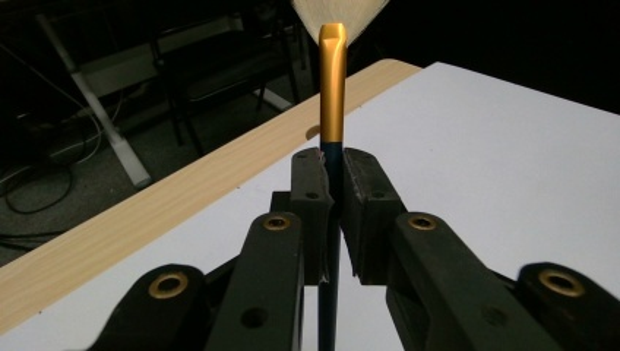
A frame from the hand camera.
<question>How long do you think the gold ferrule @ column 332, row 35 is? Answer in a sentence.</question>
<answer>Tip to tip, the gold ferrule @ column 332, row 35 measures about 3.5 cm.</answer>
